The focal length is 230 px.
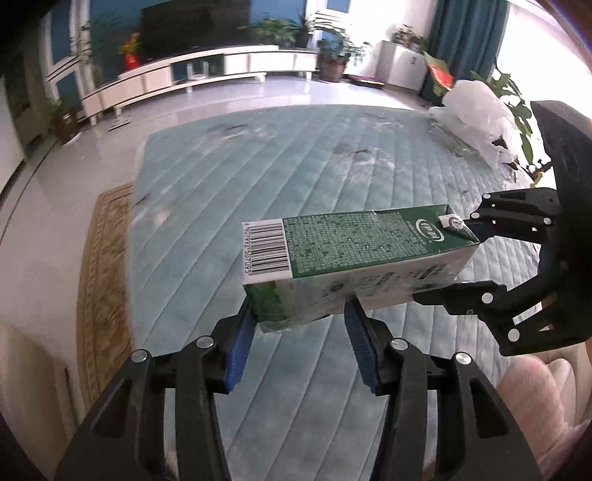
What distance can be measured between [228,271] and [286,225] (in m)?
0.132

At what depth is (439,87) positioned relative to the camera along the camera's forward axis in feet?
6.177

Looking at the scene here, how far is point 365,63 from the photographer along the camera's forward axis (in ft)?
7.479

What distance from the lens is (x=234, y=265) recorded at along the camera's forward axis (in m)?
0.225

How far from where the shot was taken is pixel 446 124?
0.501 meters

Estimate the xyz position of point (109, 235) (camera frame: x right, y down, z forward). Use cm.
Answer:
(-82.0, -4.0, 74.7)

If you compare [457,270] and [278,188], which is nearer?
[457,270]

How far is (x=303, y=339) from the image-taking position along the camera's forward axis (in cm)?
18.9

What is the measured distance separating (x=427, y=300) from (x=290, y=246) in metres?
0.096

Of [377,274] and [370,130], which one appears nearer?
[377,274]

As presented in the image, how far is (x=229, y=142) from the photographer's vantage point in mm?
362

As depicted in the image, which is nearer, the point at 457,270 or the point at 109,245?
the point at 457,270

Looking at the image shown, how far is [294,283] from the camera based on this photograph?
91 mm

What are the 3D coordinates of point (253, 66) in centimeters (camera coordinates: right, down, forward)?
(-44.8, -185.6, 180.2)

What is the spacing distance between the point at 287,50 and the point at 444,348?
268.1 centimetres

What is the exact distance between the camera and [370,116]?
51.2cm

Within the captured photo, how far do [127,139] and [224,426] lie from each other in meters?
1.946

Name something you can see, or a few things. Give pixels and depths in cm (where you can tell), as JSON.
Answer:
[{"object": "white plastic bag", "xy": [477, 111]}, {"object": "brown patterned mat", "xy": [104, 274], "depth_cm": 64.6}, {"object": "teal rug", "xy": [259, 155], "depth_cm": 34.2}, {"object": "long white TV cabinet", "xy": [185, 74], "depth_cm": 164.3}]
